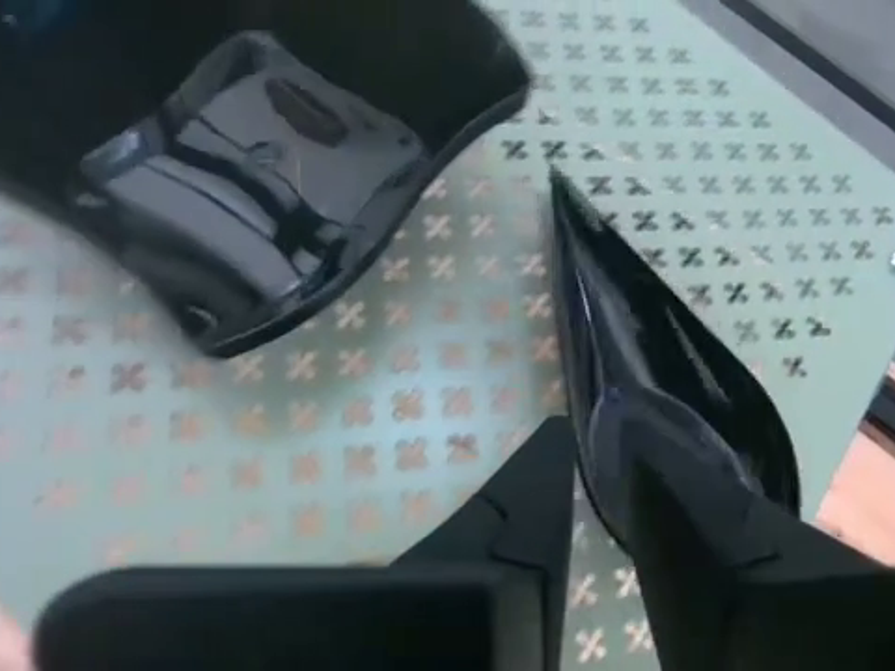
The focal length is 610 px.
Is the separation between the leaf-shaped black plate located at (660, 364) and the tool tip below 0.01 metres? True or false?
false
